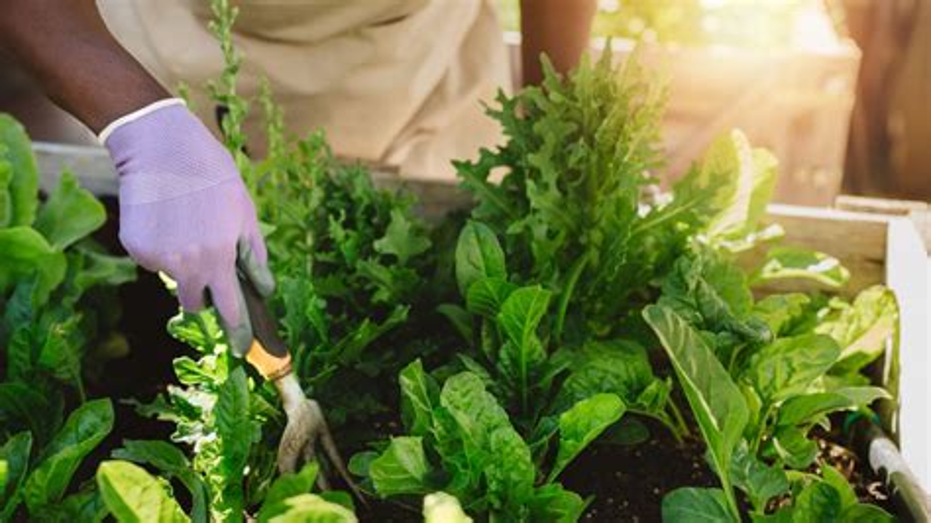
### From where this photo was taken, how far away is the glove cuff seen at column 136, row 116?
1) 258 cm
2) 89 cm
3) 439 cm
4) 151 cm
4)

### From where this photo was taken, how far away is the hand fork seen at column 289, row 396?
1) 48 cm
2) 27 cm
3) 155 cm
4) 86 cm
3)

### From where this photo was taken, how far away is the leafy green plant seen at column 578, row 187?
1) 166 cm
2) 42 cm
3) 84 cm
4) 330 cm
1)

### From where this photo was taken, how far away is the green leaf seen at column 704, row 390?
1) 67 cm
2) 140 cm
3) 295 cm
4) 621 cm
2)

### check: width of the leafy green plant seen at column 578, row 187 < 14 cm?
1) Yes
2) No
2)

